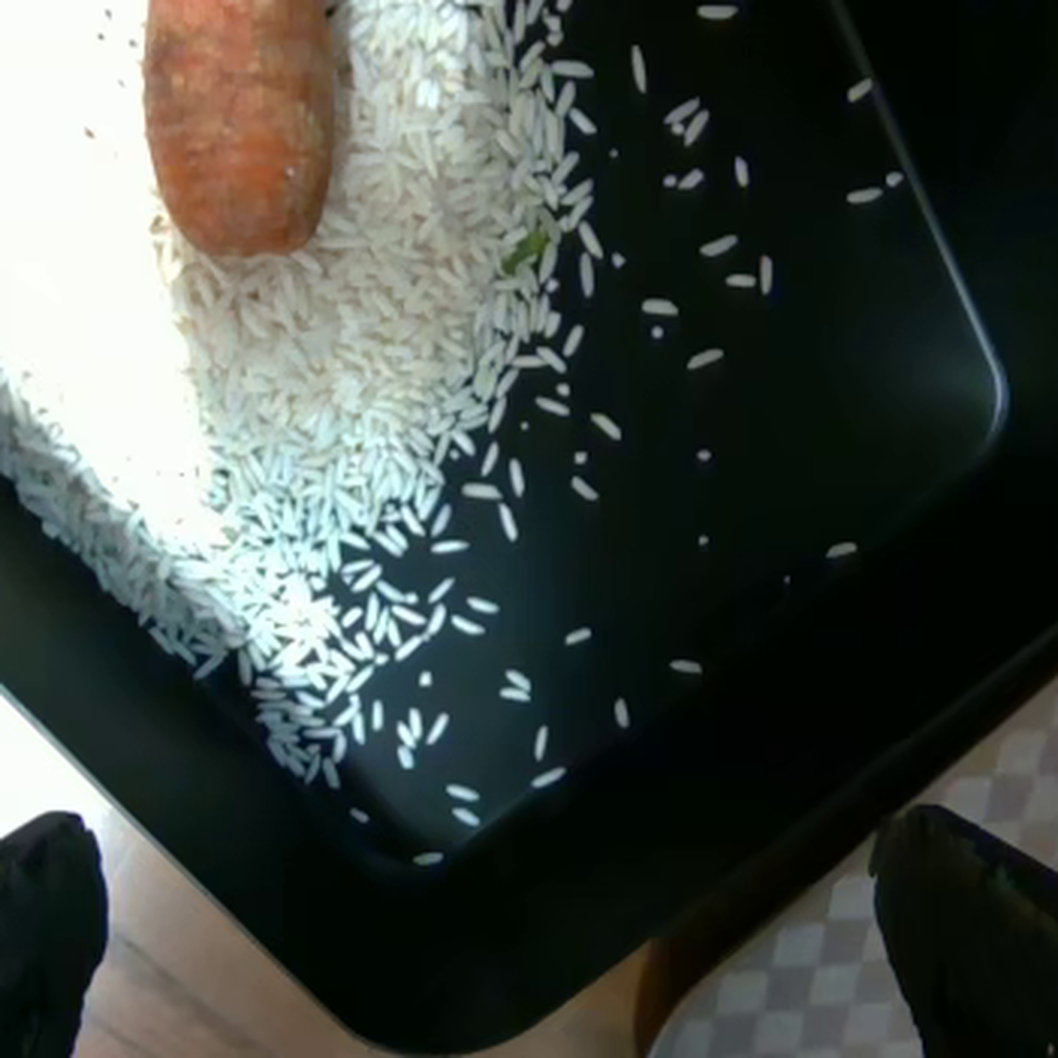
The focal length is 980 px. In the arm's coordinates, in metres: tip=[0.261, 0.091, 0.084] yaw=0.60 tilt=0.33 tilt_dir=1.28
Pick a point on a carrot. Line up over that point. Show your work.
Carrot: pixel (239, 103)
Where the gripper would land: (351, 574)
Gap right in the picture ≈ -0.017 m
Gap up in the picture ≈ 0.077 m
Picture right, in the arm's axes = (cos(yaw), sin(yaw)) = (cos(0.60), sin(0.60)) = (0.825, 0.565)
Picture up, in the arm's axes = (-sin(yaw), cos(yaw)) = (-0.565, 0.825)
Move = gap right × picture right + gap up × picture up = -0.017 × (0.825, 0.565) + 0.077 × (-0.565, 0.825) = (-0.058, 0.054) m
New position = tip + move = (0.261, 0.091) + (-0.058, 0.054) = (0.203, 0.145) m
Length of the move = √((-0.058)² + 0.054²) = 0.079 m
Lined up before the move (within 0.02 m)? 0.079 ≥ 0.02, so no
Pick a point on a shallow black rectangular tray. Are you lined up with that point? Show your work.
Shallow black rectangular tray: pixel (1002, 408)
Where the gripper would land: (351, 574)
Gap right in the picture ≈ 0.138 m
Gap up in the picture ≈ 0.028 m
Picture right, in the arm's axes = (cos(yaw), sin(yaw)) = (cos(0.60), sin(0.60)) = (0.825, 0.565)
Picture up, in the arm's axes = (-sin(yaw), cos(yaw)) = (-0.565, 0.825)
Move = gap right × picture right + gap up × picture up = 0.138 × (0.825, 0.565) + 0.028 × (-0.565, 0.825) = (0.098, 0.101) m
New position = tip + move = (0.261, 0.091) + (0.098, 0.101) = (0.359, 0.192) m
Length of the move = √(0.098² + 0.101²) = 0.141 m
Lined up (within 0.02 m)? 0.141 ≥ 0.02, so no
